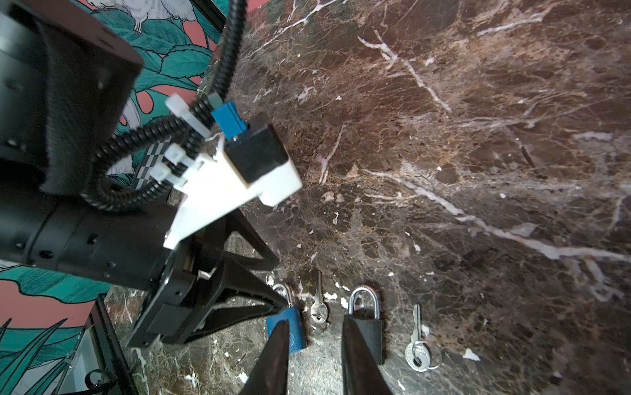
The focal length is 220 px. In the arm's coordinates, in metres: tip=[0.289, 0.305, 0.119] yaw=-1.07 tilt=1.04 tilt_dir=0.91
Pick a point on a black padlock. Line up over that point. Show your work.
Black padlock: pixel (371, 327)
Going straight down, the gripper lands at: (381, 325)
Error right in the picture ≈ -0.006 m
Error up in the picture ≈ -0.001 m
Picture right, in the arm's axes = (cos(yaw), sin(yaw)) = (cos(-1.07), sin(-1.07)) = (0.480, -0.877)
Picture up, in the arm's axes = (-sin(yaw), cos(yaw)) = (0.877, 0.480)
Move = error right × picture right + error up × picture up = -0.006 × (0.480, -0.877) + (-0.001) × (0.877, 0.480) = (-0.004, 0.005) m
Goal = tip + move = (0.289, 0.305) + (-0.004, 0.005) = (0.285, 0.310) m
Distance to move = √((-0.004)² + 0.005²) = 0.006 m
Lined up already (within 0.02 m)? 0.006 < 0.02, so yes
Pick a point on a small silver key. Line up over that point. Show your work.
Small silver key: pixel (318, 307)
Going straight down, the gripper lands at: (381, 325)
Error right in the picture ≈ -0.059 m
Error up in the picture ≈ 0.013 m
Picture right, in the arm's axes = (cos(yaw), sin(yaw)) = (cos(-1.07), sin(-1.07)) = (0.480, -0.877)
Picture up, in the arm's axes = (-sin(yaw), cos(yaw)) = (0.877, 0.480)
Move = error right × picture right + error up × picture up = -0.059 × (0.480, -0.877) + 0.013 × (0.877, 0.480) = (-0.017, 0.058) m
Goal = tip + move = (0.289, 0.305) + (-0.017, 0.058) = (0.272, 0.363) m
Distance to move = √((-0.017)² + 0.058²) = 0.060 m
Lined up already (within 0.02 m)? 0.060 ≥ 0.02, so no
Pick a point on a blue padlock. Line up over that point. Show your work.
Blue padlock: pixel (299, 344)
Going straight down, the gripper lands at: (381, 325)
Error right in the picture ≈ -0.077 m
Error up in the picture ≈ -0.015 m
Picture right, in the arm's axes = (cos(yaw), sin(yaw)) = (cos(-1.07), sin(-1.07)) = (0.480, -0.877)
Picture up, in the arm's axes = (-sin(yaw), cos(yaw)) = (0.877, 0.480)
Move = error right × picture right + error up × picture up = -0.077 × (0.480, -0.877) + (-0.015) × (0.877, 0.480) = (-0.050, 0.060) m
Goal = tip + move = (0.289, 0.305) + (-0.050, 0.060) = (0.239, 0.365) m
Distance to move = √((-0.050)² + 0.060²) = 0.078 m
Lined up already (within 0.02 m)? 0.078 ≥ 0.02, so no
